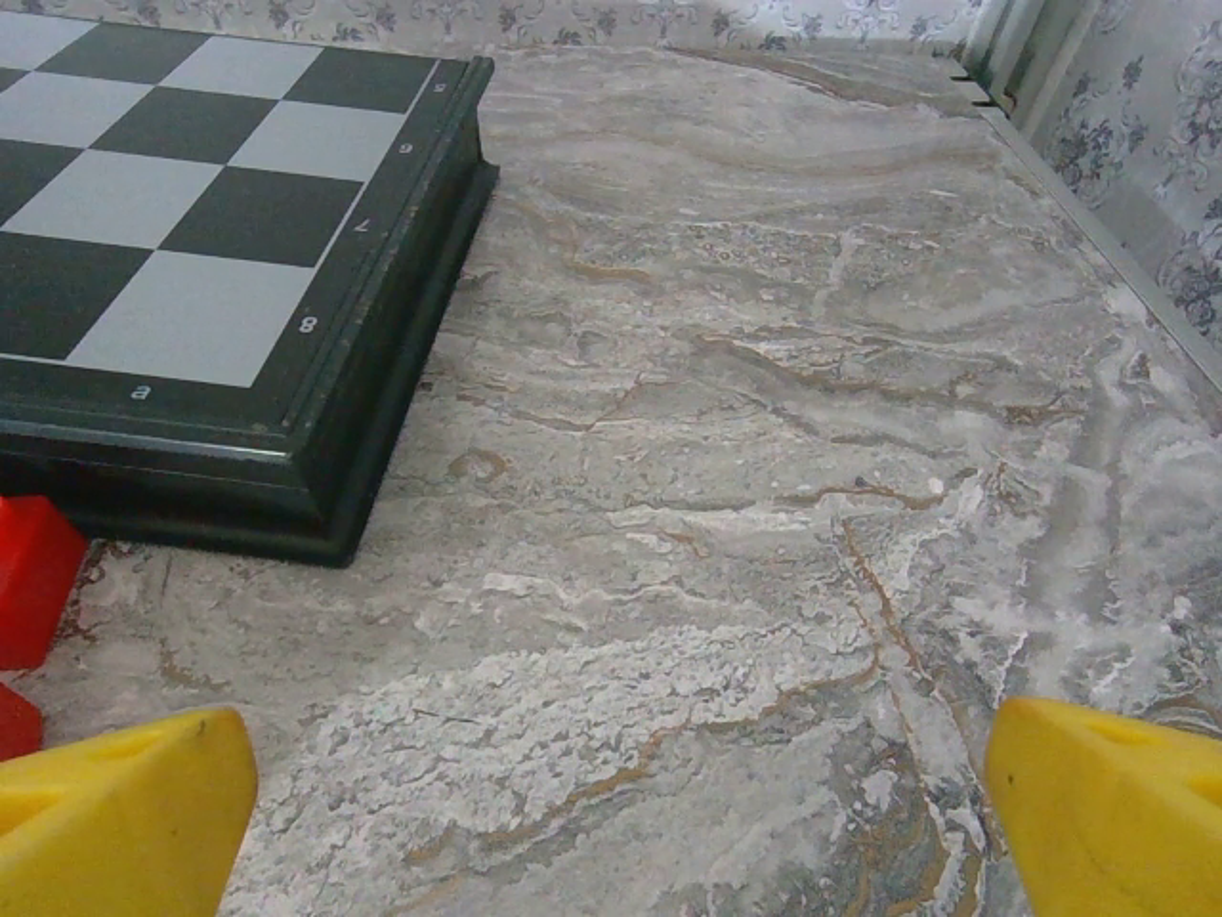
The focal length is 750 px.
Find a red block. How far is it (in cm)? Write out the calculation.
Pixel: (41, 543)
Opposite edges: (42, 497), (42, 661)
Apparent size = 661 − 497 = 164 px
True size ≈ 3.5 cm
Distance from the camera = focal length × true size ÷ apparent size = 750 × 3.5 ÷ 164 = 16.0 cm
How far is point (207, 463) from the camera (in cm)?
15.1
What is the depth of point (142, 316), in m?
0.166
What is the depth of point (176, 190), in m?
0.198
